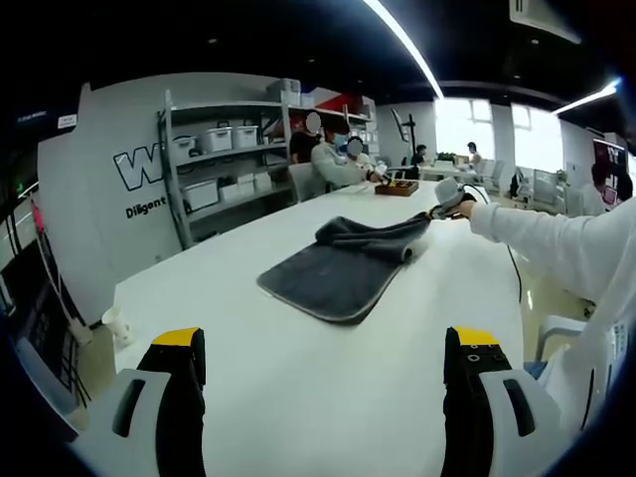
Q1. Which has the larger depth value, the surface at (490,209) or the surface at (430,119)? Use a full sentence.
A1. Between the surface at (490,209) and the surface at (430,119), the more distant from the lens is the surface at (430,119).

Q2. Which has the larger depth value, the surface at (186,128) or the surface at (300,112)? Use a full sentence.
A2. Between the surface at (186,128) and the surface at (300,112), the more distant from the lens is the surface at (300,112).

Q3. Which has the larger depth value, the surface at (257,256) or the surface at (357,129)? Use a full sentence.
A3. Between the surface at (257,256) and the surface at (357,129), the more distant from the lens is the surface at (357,129).

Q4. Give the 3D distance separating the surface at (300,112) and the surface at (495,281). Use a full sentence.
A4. The estimated distance from the surface at (495,281) to the surface at (300,112) is 3.25 m.

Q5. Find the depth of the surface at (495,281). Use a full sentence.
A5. Relative to the camera, the surface at (495,281) sits at a depth of 0.40 m.

